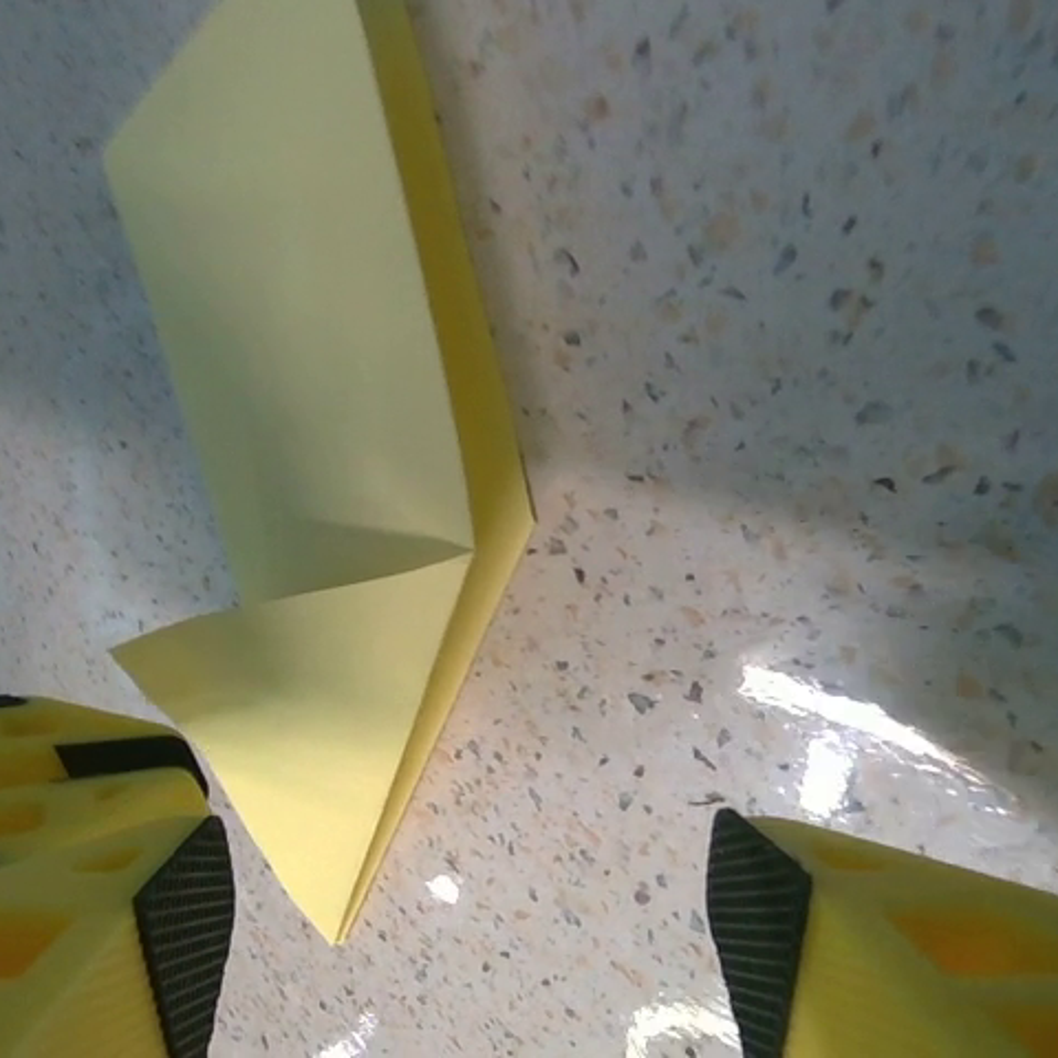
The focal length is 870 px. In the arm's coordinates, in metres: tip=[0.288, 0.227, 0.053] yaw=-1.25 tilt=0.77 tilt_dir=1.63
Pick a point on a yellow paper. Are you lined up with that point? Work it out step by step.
Yellow paper: at (276, 170)
Spot straight below the gripper: (686, 710)
Error right in the picture ≈ -0.077 m
Error up in the picture ≈ 0.079 m
Picture right, in the arm's axes = (cos(yaw), sin(yaw)) = (cos(-1.25), sin(-1.25)) = (0.315, -0.949)
Picture up, in the arm's axes = (-sin(yaw), cos(yaw)) = (0.949, 0.315)
Move = error right × picture right + error up × picture up = -0.077 × (0.315, -0.949) + 0.079 × (0.949, 0.315) = (0.051, 0.098) m
Target = tip + move = (0.288, 0.227) + (0.051, 0.098) = (0.339, 0.325) m
Length of the move = √(0.051² + 0.098²) = 0.110 m
Lined up (within 0.02 m)? 0.110 ≥ 0.02, so no
